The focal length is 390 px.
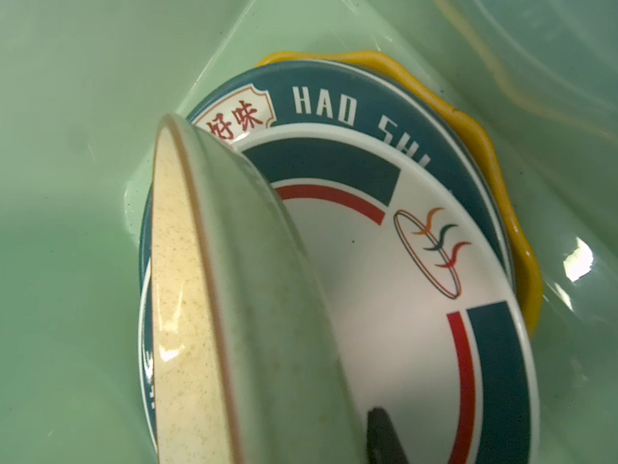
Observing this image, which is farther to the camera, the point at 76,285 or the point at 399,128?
the point at 76,285

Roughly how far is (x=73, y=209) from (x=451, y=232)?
0.217 meters

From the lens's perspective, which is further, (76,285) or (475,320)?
(76,285)

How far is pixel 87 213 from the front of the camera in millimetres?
243

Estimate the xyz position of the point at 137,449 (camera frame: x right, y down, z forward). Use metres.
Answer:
(-0.078, 0.093, 0.190)

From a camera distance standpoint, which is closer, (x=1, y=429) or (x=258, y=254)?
(x=258, y=254)

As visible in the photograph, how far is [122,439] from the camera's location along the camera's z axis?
0.188 m

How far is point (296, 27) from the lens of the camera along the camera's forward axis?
19.5 centimetres

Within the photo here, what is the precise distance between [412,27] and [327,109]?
57mm

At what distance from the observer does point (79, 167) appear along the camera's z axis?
0.229 meters

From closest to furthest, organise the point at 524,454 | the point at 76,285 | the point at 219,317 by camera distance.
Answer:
the point at 219,317 → the point at 524,454 → the point at 76,285

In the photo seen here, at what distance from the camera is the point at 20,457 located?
16.5 cm

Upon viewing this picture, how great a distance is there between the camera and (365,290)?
14.3 cm

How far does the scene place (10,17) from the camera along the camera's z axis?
15.8cm

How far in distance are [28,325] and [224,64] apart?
15.8cm

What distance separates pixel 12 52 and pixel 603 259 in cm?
25.0

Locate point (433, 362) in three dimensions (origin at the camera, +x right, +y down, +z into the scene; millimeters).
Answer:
(42, 41, 131)

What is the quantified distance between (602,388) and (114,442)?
205 millimetres

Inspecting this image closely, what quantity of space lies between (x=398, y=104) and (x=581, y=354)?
11.4cm

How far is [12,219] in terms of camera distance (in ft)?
0.703

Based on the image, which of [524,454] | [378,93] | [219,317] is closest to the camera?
[219,317]

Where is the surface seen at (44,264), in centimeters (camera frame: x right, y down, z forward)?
(-13.9, 1.6, 21.5)

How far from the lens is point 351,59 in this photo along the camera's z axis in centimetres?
16.3
